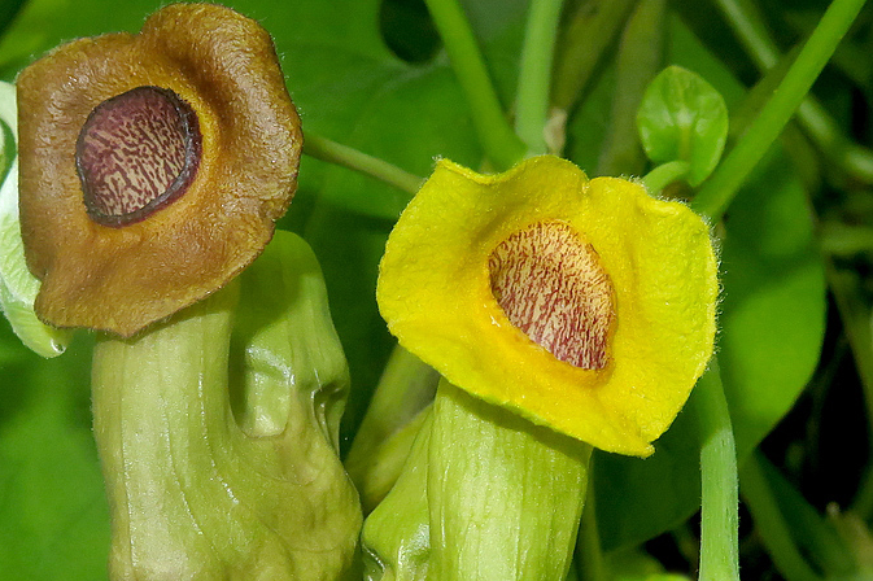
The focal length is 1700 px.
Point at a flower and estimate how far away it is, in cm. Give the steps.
Location: (557, 296)
Opposite edges: (391, 234), (710, 355)
Span in the image = sqrt((710 - 391)**2 + (355 - 234)**2) = 341 px
Physical span ~ 2.4 cm
Depth = focal length * physical span / span in the image = 1700 * 2.4 / 341 = 12.0 cm
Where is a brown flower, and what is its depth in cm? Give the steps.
Location: (153, 165)
Opposite edges: (62, 326), (236, 12)
Span in the image = sqrt((236 - 62)**2 + (326 - 12)**2) = 359 px
Physical span ~ 2.7 cm
Depth = focal length * physical span / span in the image = 1700 * 2.7 / 359 = 12.8 cm
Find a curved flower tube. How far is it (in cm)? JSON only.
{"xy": [500, 484], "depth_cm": 12.2}
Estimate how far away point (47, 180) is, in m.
0.129
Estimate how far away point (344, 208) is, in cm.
16.8
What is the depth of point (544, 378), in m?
0.117
